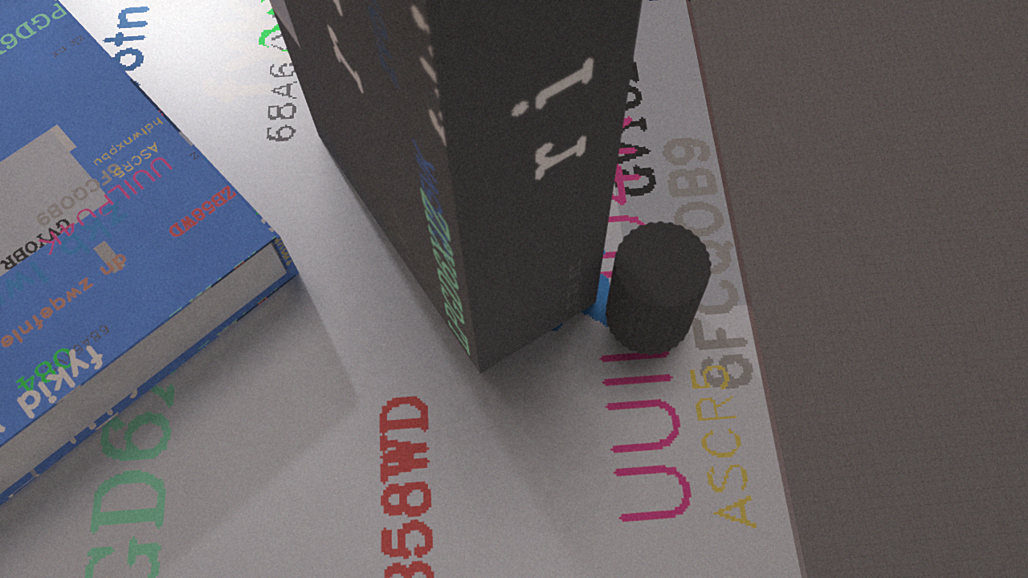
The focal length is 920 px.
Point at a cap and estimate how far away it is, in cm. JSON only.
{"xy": [656, 286], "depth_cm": 21.6}
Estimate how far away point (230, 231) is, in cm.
23.3
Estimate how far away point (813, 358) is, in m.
1.06
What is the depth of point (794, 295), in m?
1.10
